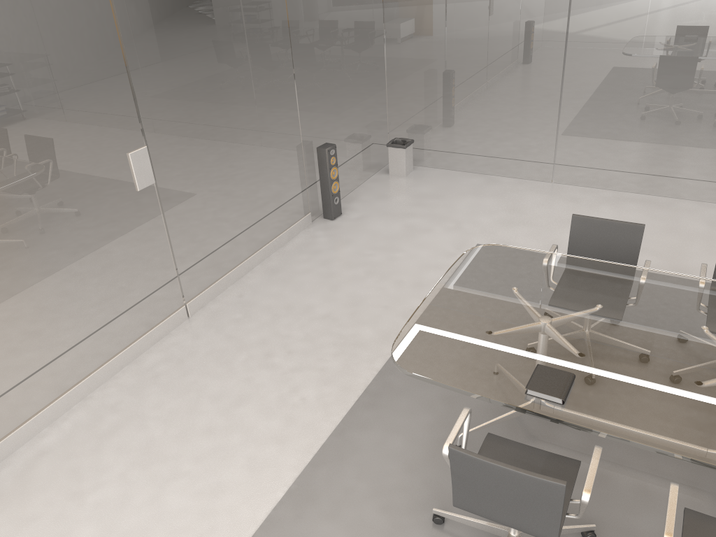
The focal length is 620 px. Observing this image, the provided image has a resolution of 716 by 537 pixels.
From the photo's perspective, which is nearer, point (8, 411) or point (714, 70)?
point (8, 411)

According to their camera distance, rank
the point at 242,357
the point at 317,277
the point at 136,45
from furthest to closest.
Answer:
1. the point at 317,277
2. the point at 242,357
3. the point at 136,45

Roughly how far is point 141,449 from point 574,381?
2.34 metres

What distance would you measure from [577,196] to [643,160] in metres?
0.66

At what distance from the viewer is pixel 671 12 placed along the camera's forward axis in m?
5.17

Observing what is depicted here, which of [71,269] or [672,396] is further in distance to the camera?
[71,269]

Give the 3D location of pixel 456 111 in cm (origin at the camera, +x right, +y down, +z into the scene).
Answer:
(103, -164, 648)

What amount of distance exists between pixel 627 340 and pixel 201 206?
117 inches

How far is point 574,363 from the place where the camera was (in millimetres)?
2745

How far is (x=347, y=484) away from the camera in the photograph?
314 centimetres

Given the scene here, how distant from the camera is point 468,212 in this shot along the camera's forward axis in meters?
5.85

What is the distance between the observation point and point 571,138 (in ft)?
19.8

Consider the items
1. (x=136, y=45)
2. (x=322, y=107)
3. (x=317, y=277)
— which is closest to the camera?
(x=136, y=45)

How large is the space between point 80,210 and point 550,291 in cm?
268

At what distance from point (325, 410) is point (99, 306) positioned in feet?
5.08

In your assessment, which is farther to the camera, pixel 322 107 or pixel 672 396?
pixel 322 107

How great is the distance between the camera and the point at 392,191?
21.0 ft

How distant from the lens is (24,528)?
3042 mm

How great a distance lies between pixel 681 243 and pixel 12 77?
4860mm

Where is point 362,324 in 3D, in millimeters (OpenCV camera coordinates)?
(32, 397, 4369)

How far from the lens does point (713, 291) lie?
316cm

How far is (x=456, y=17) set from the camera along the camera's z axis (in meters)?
6.03

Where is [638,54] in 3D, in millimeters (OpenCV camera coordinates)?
(2456, -1869, 5425)
